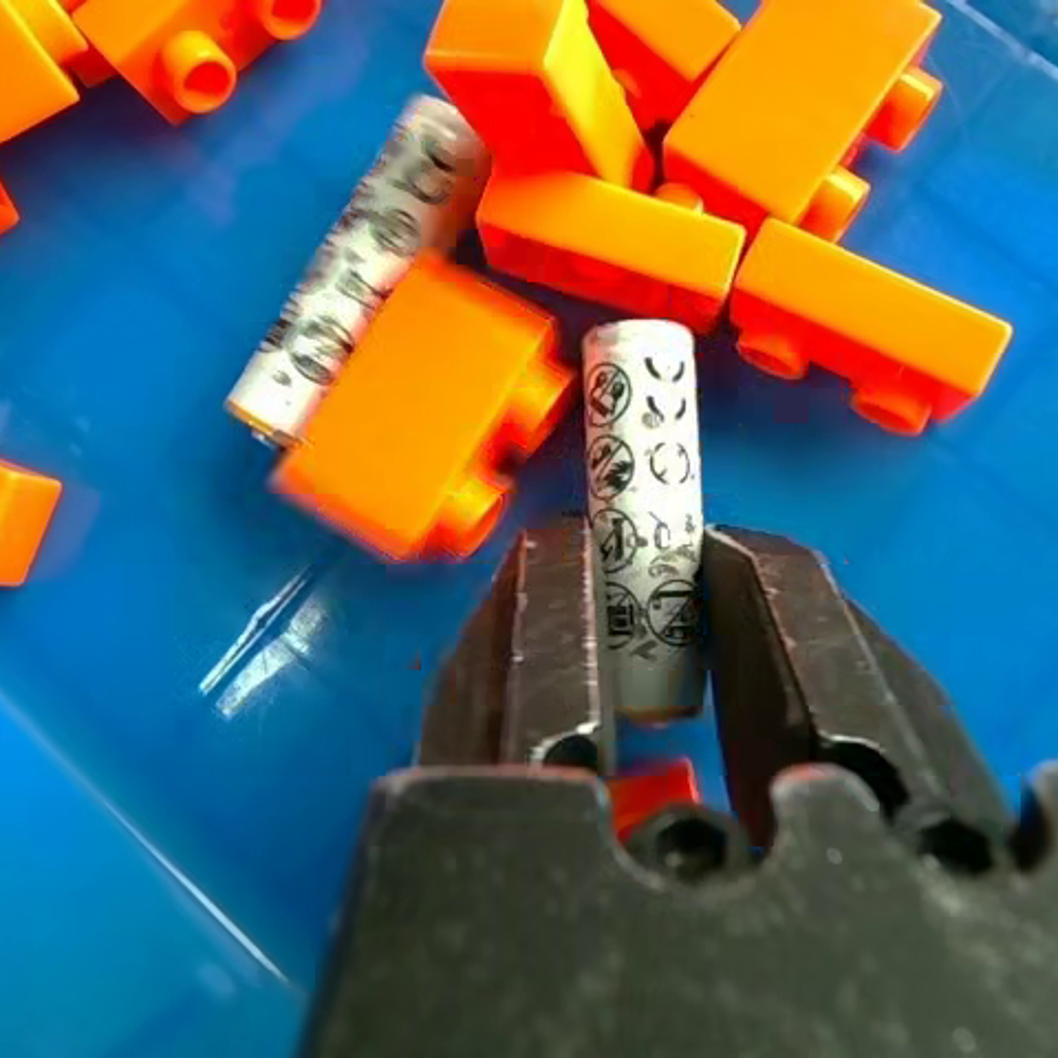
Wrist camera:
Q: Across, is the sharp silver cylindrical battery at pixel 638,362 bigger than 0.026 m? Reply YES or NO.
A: NO.
